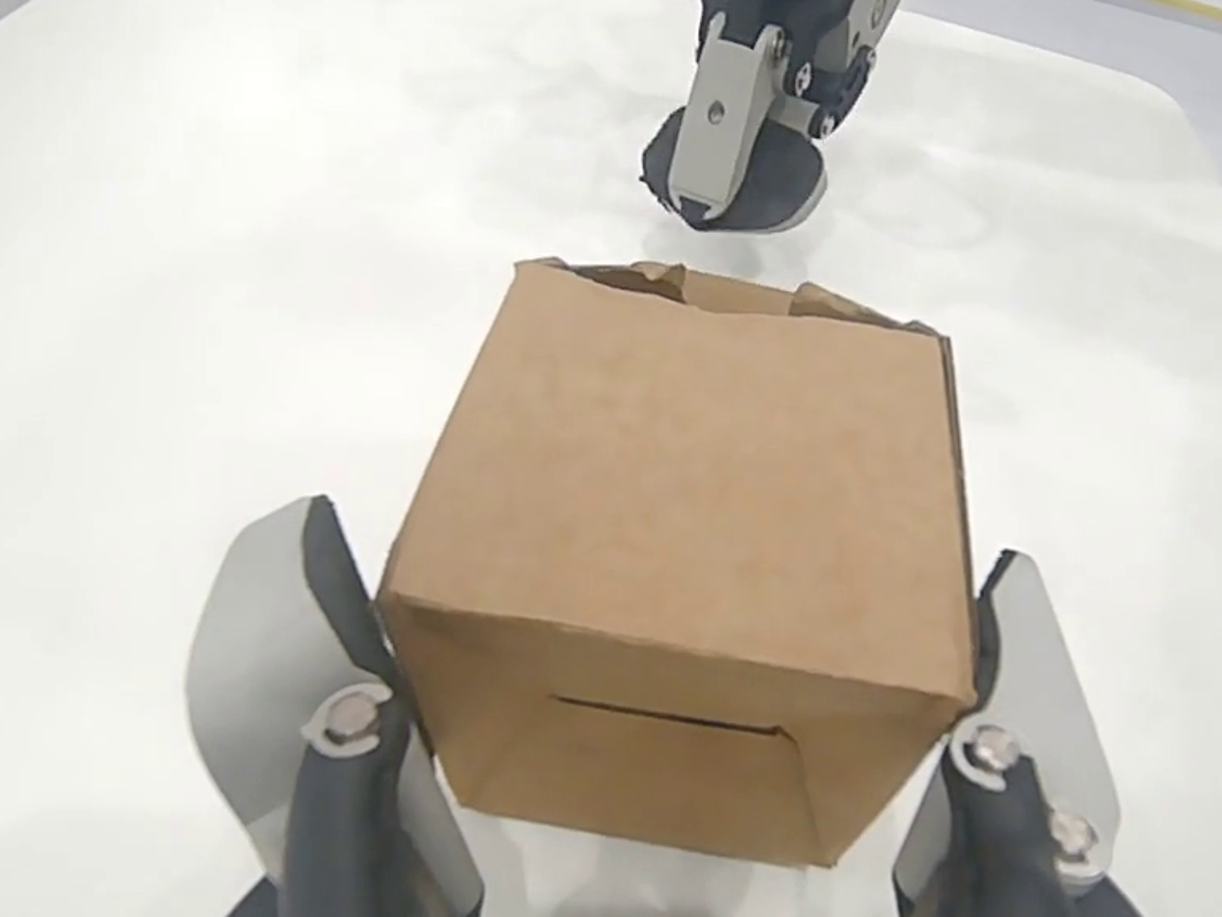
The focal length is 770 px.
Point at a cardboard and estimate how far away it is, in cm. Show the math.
Location: (677, 593)
Edge pixels: (407, 515), (972, 602)
Apparent size = sqrt((972 - 407)**2 + (602 - 515)**2) = 572 px
True size ~ 7.6 cm
Distance from the camera = focal length * true size / apparent size = 770 * 7.6 / 572 = 10.2 cm
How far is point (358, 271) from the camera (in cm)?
25.2
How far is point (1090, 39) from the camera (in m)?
2.071
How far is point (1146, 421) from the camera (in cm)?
26.8
